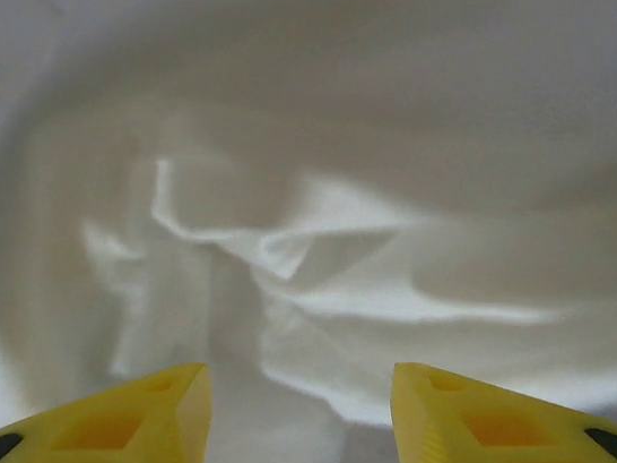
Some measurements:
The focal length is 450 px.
**By what amount is the spot at (x=153, y=128) deeper than the spot at (x=409, y=387)?**
12.0 cm.

**distance from camera to the spot at (x=281, y=267)?**
22.5 cm.

**Can you tell if the spot at (x=331, y=318) is more than 30 cm away from the camera? Yes or no?**
No.

**The spot at (x=43, y=148) — depth?**
17.7 cm.

**camera to the spot at (x=119, y=298) longer than camera to the spot at (x=529, y=128)? Yes or no?**
No.

**Determine the distance from the spot at (x=409, y=387) to the spot at (x=153, y=128).**
16.9 cm.

**Estimate, in the real 3D scene, the distance from the spot at (x=43, y=148) to the spot at (x=331, y=318).**
15.5 cm.

